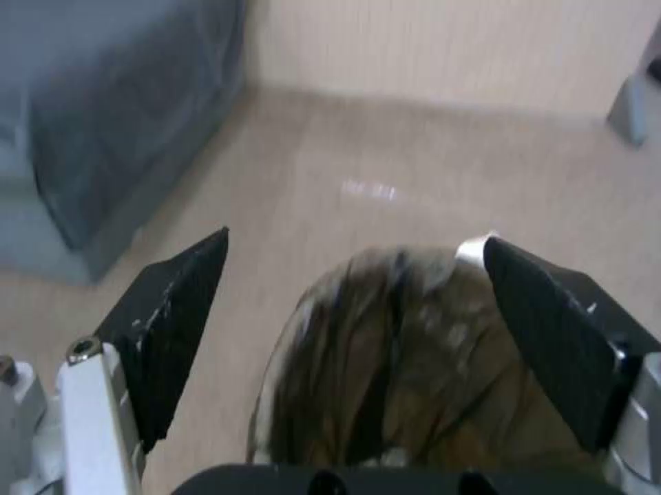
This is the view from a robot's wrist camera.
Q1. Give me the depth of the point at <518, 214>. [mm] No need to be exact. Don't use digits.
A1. seven hundred eighty-two millimetres

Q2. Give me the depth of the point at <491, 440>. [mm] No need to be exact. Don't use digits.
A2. three hundred thirty-one millimetres

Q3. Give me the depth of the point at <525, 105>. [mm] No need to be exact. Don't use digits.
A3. one thousand seventy-seven millimetres

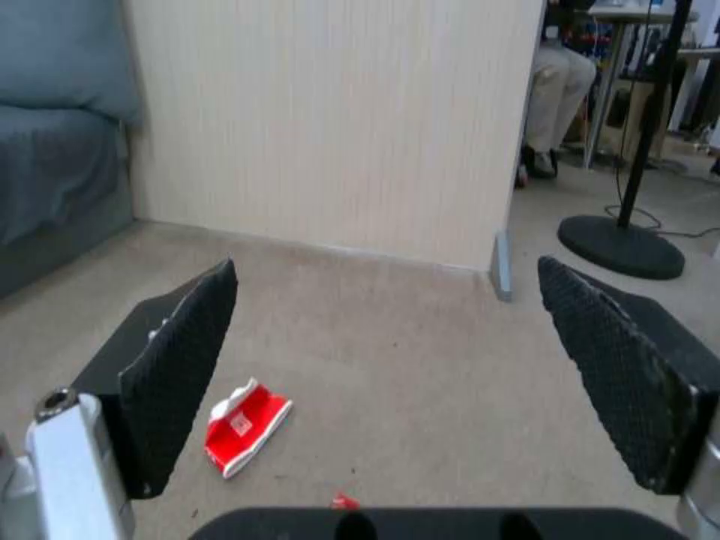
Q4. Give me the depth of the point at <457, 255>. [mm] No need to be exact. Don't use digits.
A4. one thousand one hundred forty-four millimetres

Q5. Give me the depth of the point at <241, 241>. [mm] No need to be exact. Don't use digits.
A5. one thousand one hundred ninety-four millimetres

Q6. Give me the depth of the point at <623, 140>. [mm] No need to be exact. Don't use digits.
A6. two thousand seven hundred fifty-nine millimetres

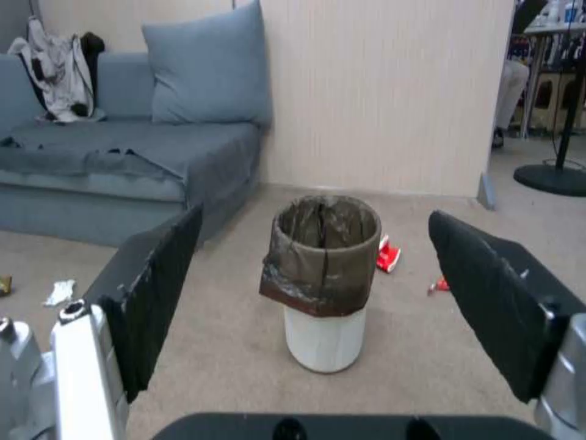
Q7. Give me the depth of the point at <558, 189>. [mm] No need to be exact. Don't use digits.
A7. one thousand five hundred ninety-one millimetres

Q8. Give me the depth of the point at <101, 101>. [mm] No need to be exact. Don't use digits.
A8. one thousand seven hundred sixty-seven millimetres

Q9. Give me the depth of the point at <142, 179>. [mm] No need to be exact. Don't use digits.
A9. one thousand fifty-four millimetres

